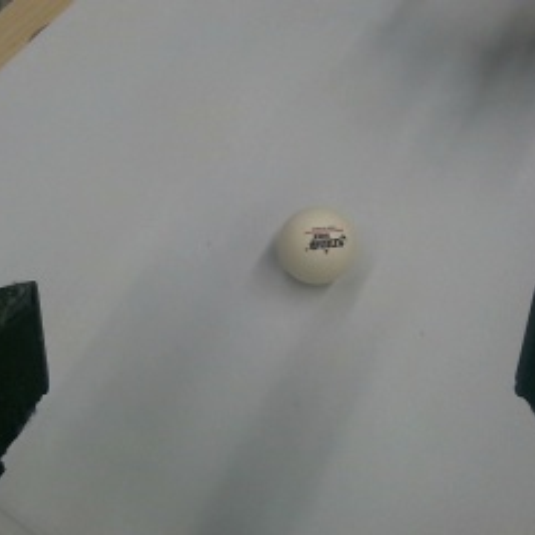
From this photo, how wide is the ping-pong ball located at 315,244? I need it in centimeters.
Roughly 3.7 centimeters.

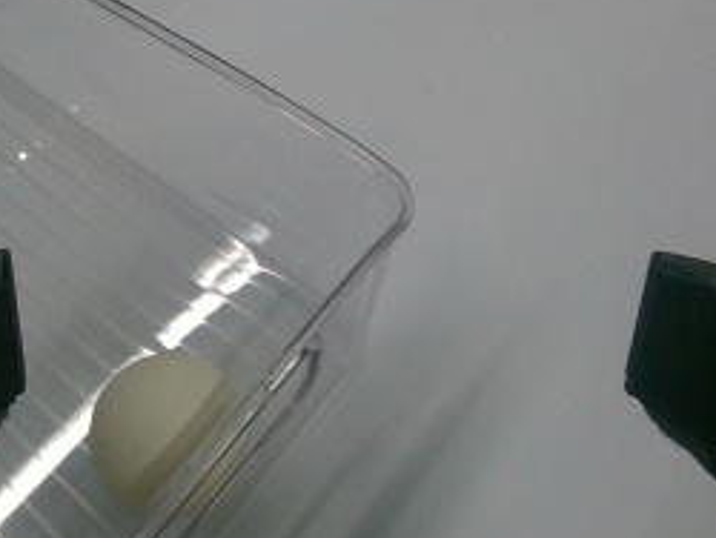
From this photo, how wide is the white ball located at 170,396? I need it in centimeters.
Roughly 4.0 centimeters.

